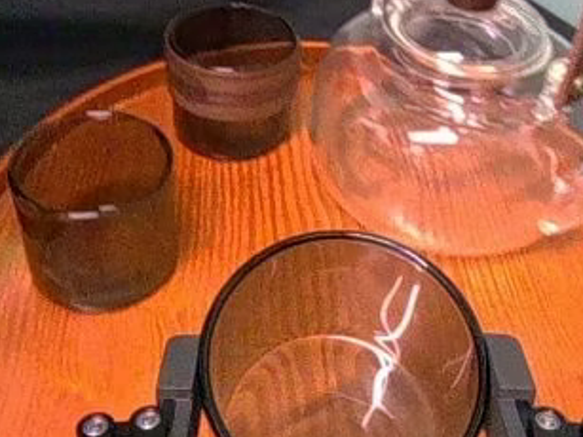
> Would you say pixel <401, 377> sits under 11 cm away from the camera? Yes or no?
no
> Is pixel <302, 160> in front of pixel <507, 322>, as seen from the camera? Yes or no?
no
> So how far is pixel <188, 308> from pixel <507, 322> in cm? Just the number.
13.9
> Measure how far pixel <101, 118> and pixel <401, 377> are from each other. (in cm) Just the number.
19.5
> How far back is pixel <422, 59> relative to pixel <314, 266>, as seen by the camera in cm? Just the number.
12.4
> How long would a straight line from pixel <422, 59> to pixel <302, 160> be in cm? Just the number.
10.7
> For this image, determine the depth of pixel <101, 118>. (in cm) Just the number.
33.5
